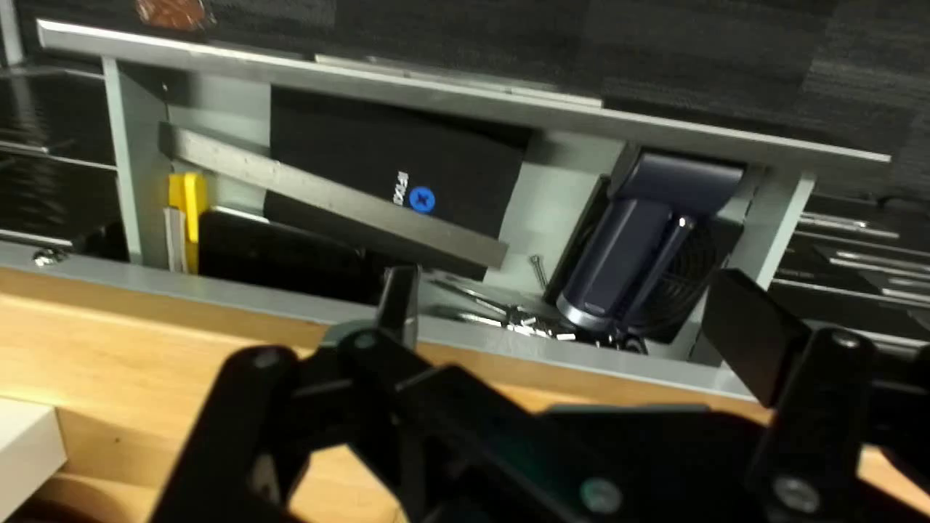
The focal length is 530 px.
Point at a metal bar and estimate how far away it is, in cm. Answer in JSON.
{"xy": [334, 196], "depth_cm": 45.3}
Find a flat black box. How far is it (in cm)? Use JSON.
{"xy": [450, 146], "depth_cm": 43.4}
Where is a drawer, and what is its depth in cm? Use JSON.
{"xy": [563, 182], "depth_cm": 46.3}
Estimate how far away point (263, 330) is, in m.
0.39
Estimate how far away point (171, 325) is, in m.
0.38
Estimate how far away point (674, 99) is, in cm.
41.3
